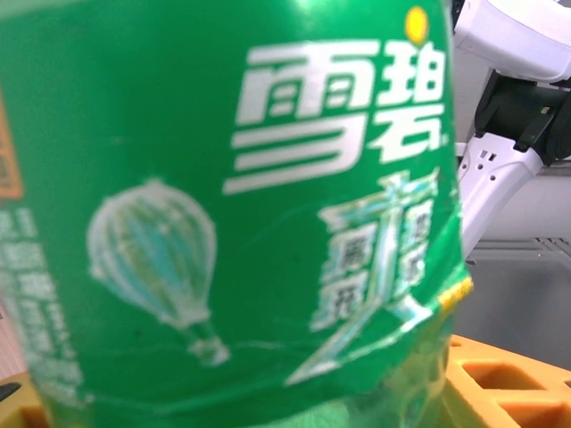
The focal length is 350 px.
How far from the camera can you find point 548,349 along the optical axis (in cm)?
50.9

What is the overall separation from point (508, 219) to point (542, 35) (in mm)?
589

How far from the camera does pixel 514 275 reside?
2.189ft

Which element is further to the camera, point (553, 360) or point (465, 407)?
point (553, 360)

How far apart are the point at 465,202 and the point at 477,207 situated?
13mm

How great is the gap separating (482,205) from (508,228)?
520 millimetres

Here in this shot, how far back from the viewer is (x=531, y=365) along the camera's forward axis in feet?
0.222

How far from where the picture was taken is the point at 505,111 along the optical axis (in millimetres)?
358

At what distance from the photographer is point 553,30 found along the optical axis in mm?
286

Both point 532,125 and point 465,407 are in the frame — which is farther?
point 532,125

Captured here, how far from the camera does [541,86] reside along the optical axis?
348mm

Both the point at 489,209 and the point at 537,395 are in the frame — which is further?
the point at 489,209

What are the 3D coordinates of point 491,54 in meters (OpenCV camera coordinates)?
(0.164, -0.125, 0.272)

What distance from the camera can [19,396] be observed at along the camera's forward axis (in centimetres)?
6.1

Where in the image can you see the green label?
(223,223)

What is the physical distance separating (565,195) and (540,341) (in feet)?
1.408

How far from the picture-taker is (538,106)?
0.340 metres

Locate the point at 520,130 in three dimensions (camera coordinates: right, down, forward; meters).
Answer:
(0.239, -0.084, 0.348)
